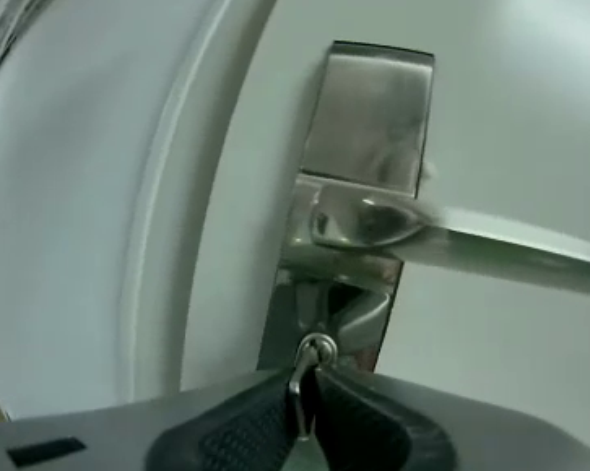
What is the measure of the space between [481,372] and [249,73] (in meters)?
0.249

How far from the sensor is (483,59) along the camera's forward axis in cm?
11.6

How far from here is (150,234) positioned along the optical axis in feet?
0.643

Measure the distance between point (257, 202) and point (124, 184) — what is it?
193 millimetres

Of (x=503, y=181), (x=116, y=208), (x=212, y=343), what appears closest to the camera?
(x=503, y=181)

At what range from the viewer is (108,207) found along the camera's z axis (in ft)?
0.812

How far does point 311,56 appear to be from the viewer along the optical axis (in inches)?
5.81

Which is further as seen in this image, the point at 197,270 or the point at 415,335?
the point at 197,270

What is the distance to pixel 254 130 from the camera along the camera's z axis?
0.153 meters

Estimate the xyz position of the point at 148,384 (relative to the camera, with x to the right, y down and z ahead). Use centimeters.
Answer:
(-13.6, 13.6, 18.6)

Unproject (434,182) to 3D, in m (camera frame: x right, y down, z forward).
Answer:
(0.078, -0.030, 0.124)

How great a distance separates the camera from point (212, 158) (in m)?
0.184

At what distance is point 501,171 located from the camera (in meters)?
0.113

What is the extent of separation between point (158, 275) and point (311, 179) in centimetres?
14.9

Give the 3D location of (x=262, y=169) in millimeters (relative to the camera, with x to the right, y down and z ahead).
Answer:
(-20, -41, 148)

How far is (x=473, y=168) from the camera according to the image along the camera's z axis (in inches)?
4.68

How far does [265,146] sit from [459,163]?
0.381ft

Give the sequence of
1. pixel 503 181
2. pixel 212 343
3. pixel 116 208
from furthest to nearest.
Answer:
pixel 116 208, pixel 212 343, pixel 503 181

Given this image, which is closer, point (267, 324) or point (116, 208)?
point (267, 324)

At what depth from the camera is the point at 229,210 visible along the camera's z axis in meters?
0.152

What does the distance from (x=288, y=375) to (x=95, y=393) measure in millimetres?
342

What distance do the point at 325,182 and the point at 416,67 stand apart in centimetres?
8.9

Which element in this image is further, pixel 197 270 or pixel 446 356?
pixel 197 270
